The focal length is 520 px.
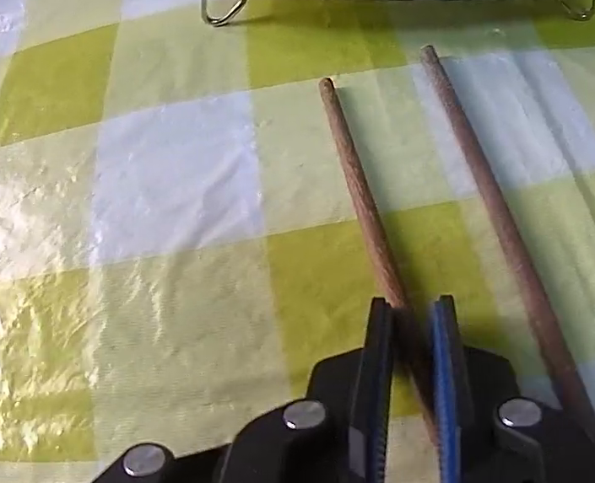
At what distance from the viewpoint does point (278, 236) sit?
0.492 feet

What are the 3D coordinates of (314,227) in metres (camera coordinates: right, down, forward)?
(0.005, -0.004, 0.150)

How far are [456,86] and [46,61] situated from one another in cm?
17.2

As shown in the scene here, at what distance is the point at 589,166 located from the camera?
14.9cm

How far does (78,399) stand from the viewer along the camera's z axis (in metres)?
0.13

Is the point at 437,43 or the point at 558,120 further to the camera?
the point at 437,43

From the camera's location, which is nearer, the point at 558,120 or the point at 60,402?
the point at 60,402

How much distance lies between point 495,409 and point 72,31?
0.734 ft

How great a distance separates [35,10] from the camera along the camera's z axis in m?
0.22

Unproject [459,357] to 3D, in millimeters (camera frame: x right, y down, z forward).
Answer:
(30, 23, 95)

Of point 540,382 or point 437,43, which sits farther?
point 437,43

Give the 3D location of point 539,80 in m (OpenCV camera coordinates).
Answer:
(0.086, -0.058, 0.167)

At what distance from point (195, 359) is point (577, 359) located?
0.334ft

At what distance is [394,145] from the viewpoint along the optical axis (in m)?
0.16

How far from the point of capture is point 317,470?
76 millimetres

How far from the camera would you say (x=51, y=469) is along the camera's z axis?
0.13 meters

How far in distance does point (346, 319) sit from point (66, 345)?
83 millimetres

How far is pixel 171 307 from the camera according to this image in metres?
0.14

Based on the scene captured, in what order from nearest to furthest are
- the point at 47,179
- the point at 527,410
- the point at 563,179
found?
the point at 527,410, the point at 563,179, the point at 47,179

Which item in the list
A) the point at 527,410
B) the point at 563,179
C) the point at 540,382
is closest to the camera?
the point at 527,410

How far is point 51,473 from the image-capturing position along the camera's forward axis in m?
0.12

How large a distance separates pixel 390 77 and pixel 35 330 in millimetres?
145
